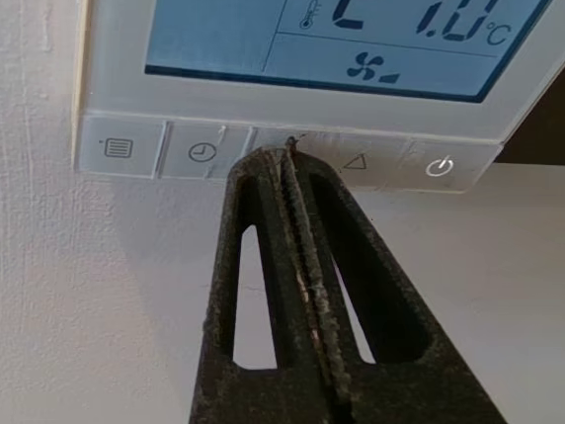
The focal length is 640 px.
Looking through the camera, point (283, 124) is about 4.5 inches away.
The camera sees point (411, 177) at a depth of 5.2 inches.
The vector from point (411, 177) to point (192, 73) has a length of 2.1 inches.
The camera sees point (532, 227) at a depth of 7.4 inches.
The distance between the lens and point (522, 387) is 10.9 inches.
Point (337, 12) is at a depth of 3.9 inches.
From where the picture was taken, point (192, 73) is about 4.0 inches away.
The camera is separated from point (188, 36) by 3.8 inches.
